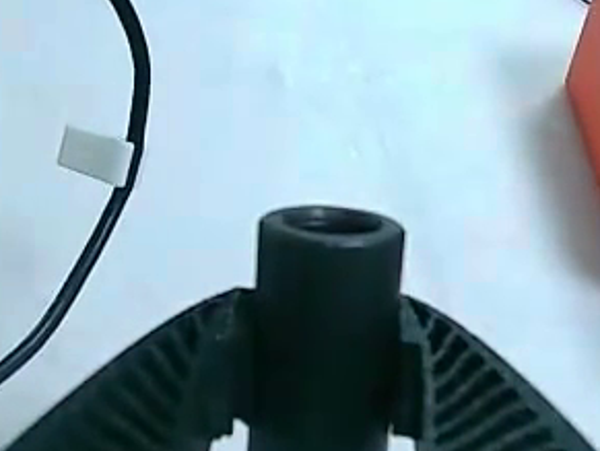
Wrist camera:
Input: Which of these two is further from the camera: pixel x=71, y=23, pixel x=508, y=231?
Output: Farther: pixel x=71, y=23
Input: Compared with pixel x=382, y=151, is pixel x=368, y=379 farther from the camera?
Output: no
Input: is pixel x=592, y=227 further away than 20 centimeters from cam
Output: yes
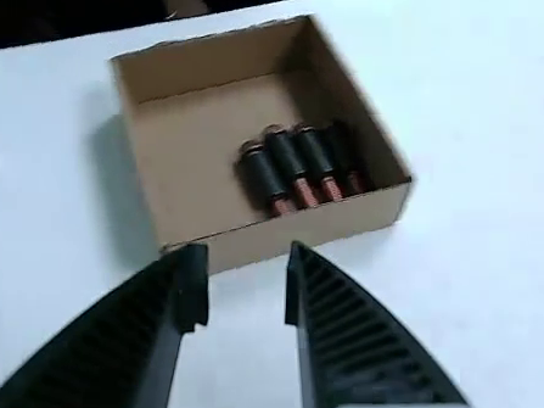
Input: Which of these two is further from the camera: pixel x=175, y=376, the box at x=201, y=130?
Output: Farther: the box at x=201, y=130
Input: is pixel x=530, y=189 further away than 80 centimeters from cam
Output: no
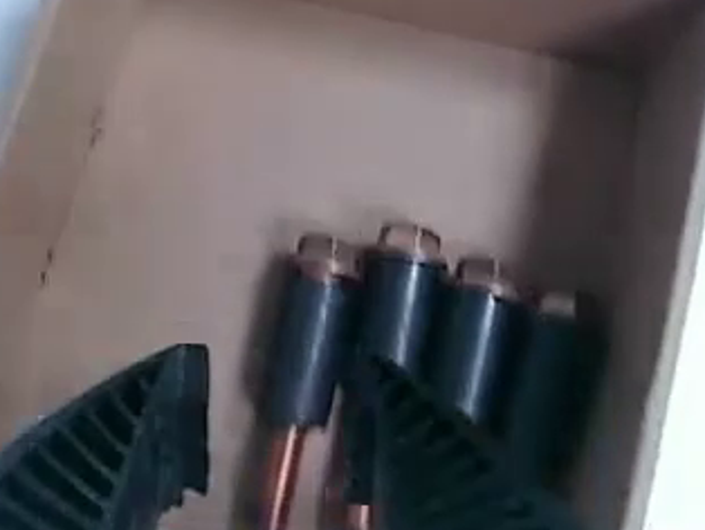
Input: is pixel x=185, y=84 further away than 20 centimeters from cam
Output: yes
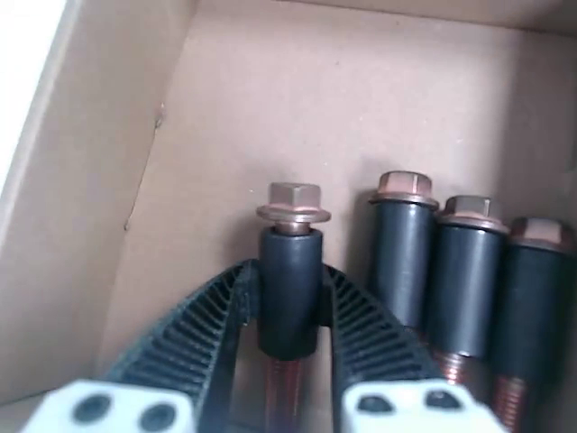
Input: is pixel x=39, y=367 further away than 20 centimeters from cam
Output: no
